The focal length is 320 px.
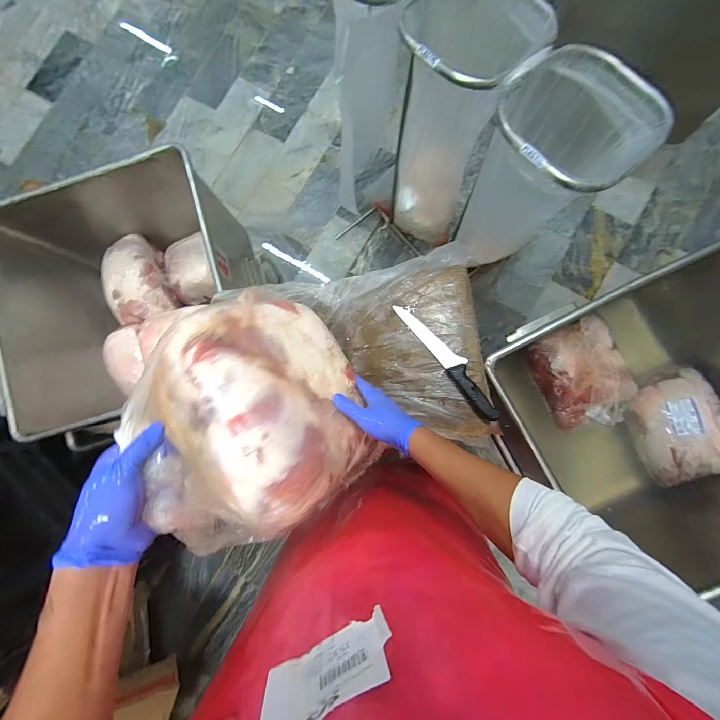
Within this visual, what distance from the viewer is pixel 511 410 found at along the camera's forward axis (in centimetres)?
75.5

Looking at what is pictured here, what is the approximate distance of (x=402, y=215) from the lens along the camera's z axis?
124.1 centimetres

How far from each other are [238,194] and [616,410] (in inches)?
66.70

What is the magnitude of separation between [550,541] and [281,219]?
1.514 metres

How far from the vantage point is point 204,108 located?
1.500 m

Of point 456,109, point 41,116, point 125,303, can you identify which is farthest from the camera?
point 41,116

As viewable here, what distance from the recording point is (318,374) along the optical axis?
53.1cm

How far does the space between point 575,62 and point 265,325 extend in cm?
88.2

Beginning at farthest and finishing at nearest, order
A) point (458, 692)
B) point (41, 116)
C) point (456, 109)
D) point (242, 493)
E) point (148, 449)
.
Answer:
point (41, 116)
point (456, 109)
point (242, 493)
point (148, 449)
point (458, 692)

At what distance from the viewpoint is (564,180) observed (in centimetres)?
61.5

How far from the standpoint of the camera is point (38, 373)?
3.127ft

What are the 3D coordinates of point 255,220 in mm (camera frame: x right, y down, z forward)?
(-471, -630, 1454)

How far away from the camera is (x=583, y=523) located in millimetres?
331

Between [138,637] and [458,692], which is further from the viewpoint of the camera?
[138,637]

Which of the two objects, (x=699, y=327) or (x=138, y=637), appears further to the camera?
(x=138, y=637)

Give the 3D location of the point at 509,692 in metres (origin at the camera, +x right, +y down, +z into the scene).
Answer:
(0.078, 0.174, 0.168)

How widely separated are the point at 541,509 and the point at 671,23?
1.419 m

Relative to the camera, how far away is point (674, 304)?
3.180ft

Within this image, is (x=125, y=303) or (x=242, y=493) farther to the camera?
(x=125, y=303)

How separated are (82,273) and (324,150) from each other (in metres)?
1.076

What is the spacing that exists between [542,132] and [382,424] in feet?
2.883

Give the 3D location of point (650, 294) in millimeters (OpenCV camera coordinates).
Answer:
(923, -208, 1021)

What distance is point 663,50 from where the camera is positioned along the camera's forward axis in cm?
95.9
